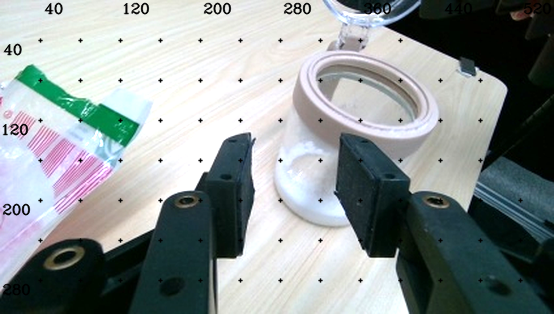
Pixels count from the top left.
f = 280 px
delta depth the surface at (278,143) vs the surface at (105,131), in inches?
Roughly 4.7 inches.
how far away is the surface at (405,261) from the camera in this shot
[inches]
Roughly 2.9 inches.
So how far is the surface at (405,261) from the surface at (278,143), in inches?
Roughly 7.1 inches.
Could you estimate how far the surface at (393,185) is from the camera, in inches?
Roughly 3.0 inches.
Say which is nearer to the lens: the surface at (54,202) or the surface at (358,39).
The surface at (54,202).
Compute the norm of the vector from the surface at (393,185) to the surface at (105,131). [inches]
Roughly 4.8 inches.
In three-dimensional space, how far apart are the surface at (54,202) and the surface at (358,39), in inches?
Roughly 7.4 inches.
